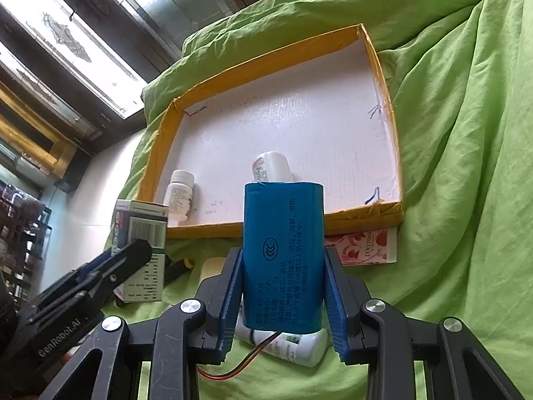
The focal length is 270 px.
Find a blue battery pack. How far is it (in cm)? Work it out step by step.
Position in the image: (283, 255)
Edges: (242, 258), (324, 258)
Apparent span = 324 - 242 = 82 px
Real span ≈ 3.3 cm
Distance = focal length × real span / apparent span = 270 × 3.3 / 82 = 10.9 cm
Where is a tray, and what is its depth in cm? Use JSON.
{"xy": [381, 212], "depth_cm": 17.6}
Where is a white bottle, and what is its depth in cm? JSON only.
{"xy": [299, 344], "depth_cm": 17.1}
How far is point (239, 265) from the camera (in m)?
0.102
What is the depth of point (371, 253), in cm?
18.6
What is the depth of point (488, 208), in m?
0.149
